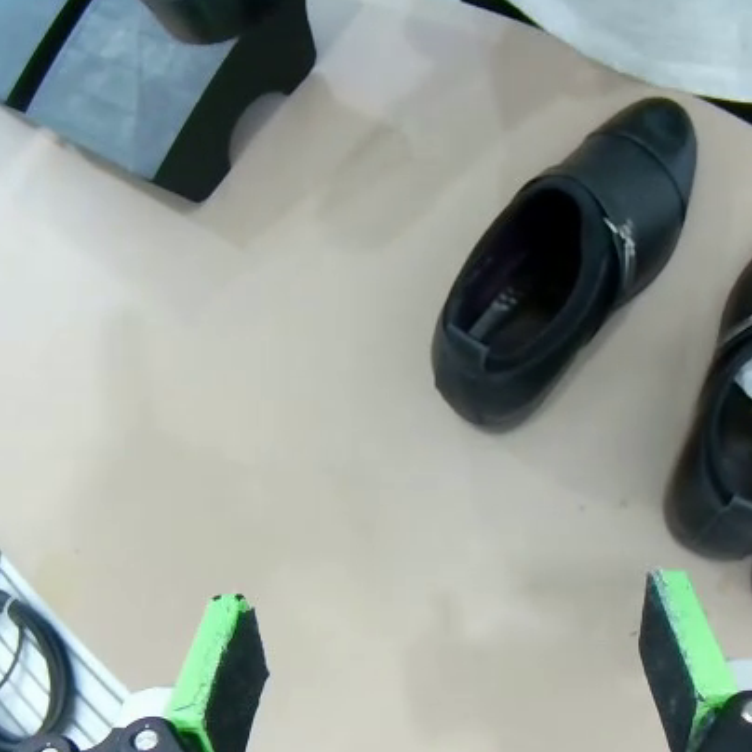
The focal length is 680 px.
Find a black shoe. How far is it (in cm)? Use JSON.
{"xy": [585, 235], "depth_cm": 33.6}
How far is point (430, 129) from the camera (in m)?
0.471
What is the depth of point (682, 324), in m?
0.412
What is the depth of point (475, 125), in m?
0.466
